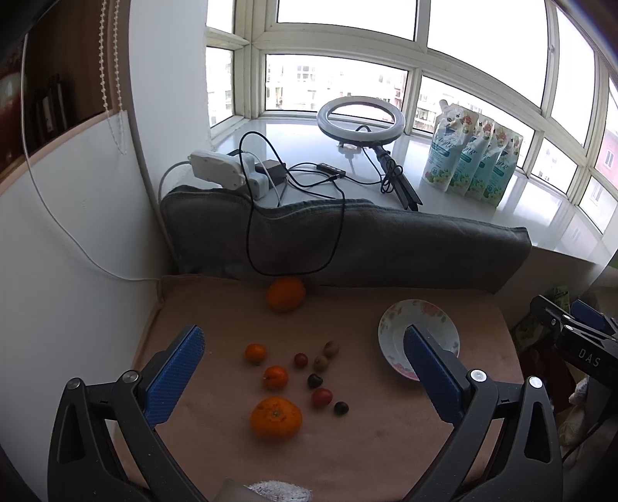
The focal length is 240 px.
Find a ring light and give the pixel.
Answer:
[361,122]

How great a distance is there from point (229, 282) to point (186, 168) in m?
0.27

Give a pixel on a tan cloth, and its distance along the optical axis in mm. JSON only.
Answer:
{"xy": [371, 444], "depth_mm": 276}

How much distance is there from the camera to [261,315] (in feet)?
1.45

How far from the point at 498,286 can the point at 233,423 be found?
0.68 metres

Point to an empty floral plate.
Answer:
(421, 321)

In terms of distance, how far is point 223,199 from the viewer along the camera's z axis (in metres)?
0.38

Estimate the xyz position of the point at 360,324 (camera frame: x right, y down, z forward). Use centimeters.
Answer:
(10.7, 13.1, 44.0)

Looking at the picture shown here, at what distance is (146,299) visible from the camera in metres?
0.39

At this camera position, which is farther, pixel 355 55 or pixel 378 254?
pixel 355 55

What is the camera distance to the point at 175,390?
7.3 centimetres

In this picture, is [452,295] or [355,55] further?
[355,55]

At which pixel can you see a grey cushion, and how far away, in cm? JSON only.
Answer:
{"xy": [386, 247], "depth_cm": 39.2}

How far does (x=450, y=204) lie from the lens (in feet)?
1.50

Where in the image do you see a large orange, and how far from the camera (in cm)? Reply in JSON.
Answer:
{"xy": [286, 294], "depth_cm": 42.9}

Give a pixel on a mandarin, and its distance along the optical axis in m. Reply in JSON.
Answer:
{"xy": [275, 418], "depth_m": 0.268}

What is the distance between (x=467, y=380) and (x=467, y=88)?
3.988 ft

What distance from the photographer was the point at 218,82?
2.088 feet

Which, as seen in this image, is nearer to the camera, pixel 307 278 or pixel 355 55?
pixel 307 278

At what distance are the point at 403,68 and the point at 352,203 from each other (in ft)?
2.75

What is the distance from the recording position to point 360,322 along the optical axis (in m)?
0.44

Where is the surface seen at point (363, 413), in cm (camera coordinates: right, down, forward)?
(9.6, 25.5, 31.6)

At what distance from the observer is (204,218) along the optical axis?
1.270ft
